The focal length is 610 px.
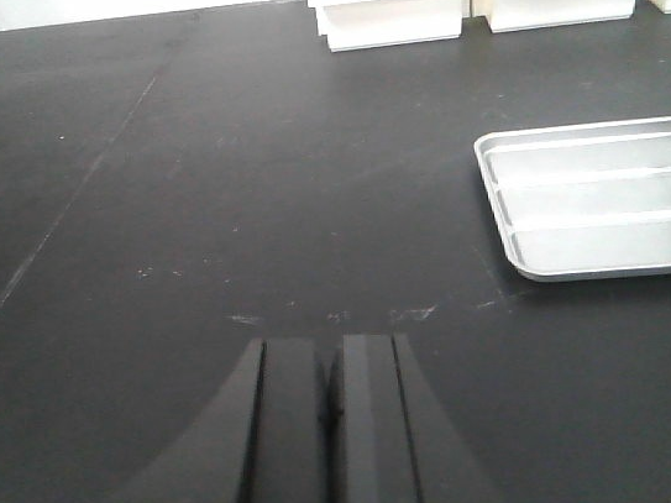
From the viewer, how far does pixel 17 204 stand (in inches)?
17.62

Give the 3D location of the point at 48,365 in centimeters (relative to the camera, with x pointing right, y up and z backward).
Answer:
(-14.6, -5.8, -31.5)

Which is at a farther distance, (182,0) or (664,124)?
(182,0)

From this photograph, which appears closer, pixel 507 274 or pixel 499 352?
pixel 499 352

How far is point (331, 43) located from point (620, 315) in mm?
409

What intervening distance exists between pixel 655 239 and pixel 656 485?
14.3 centimetres

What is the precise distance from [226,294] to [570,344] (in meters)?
0.177

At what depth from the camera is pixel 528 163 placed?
39.6 cm

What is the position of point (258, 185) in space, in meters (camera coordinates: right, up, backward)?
(-0.053, 0.046, -0.423)

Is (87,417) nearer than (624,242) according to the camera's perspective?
Yes

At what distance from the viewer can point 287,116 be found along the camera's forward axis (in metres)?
0.505

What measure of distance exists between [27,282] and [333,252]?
7.34 inches

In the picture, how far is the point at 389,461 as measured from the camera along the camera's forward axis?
0.082 m

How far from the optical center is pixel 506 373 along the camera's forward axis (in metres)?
0.276

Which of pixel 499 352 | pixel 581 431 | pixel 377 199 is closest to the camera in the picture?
pixel 581 431

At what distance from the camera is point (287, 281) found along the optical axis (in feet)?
1.120

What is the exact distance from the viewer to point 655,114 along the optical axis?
0.427 m

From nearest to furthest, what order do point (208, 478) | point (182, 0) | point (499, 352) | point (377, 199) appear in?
point (208, 478)
point (499, 352)
point (377, 199)
point (182, 0)

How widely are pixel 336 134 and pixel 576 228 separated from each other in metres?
0.199

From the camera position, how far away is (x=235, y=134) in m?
0.492

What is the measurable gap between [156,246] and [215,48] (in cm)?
35.8

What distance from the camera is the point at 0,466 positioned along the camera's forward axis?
270 mm

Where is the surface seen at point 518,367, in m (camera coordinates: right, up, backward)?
(0.081, -0.052, -0.277)
